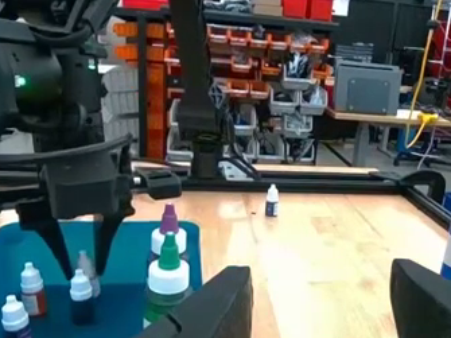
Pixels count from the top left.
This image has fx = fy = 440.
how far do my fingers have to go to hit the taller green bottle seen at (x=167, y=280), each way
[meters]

0.09m to the left, 0.10m down, 0.16m forward

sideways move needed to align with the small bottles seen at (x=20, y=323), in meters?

0.21m to the left

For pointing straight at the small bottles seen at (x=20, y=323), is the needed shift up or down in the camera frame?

down

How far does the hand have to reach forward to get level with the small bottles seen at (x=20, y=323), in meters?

0.18m

